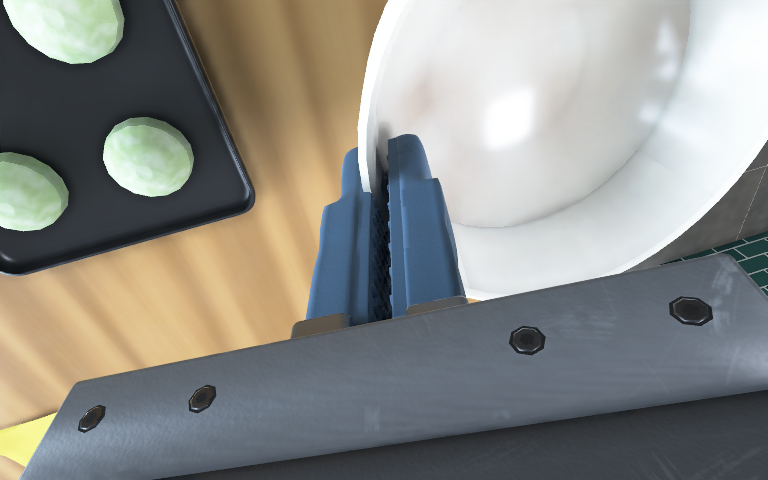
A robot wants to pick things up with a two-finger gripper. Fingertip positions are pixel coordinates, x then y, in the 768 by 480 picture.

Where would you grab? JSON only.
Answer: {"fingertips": [[87, 128], [207, 171]]}

